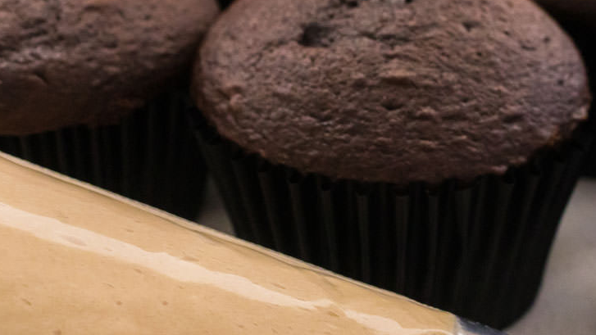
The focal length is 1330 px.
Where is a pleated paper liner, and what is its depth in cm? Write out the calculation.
Location: (407, 225)
Edge pixels: (225, 201), (549, 246)
Size in pixels = sqrt((549 - 225)**2 + (246 - 201)**2) = 327 px
Actual size ~ 5.4 cm
Depth = focal length * actual size / size in pixels = 1330 * 5.4 / 327 = 22.0 cm
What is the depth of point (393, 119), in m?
0.205
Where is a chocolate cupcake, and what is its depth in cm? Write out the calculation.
Location: (397, 125)
Edge pixels: (214, 24), (559, 216)
Size in pixels = sqrt((559 - 214)**2 + (216 - 24)**2) = 395 px
Actual size ~ 6.4 cm
Depth = focal length * actual size / size in pixels = 1330 * 6.4 / 395 = 21.5 cm
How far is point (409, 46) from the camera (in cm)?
20.9
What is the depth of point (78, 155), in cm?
23.3
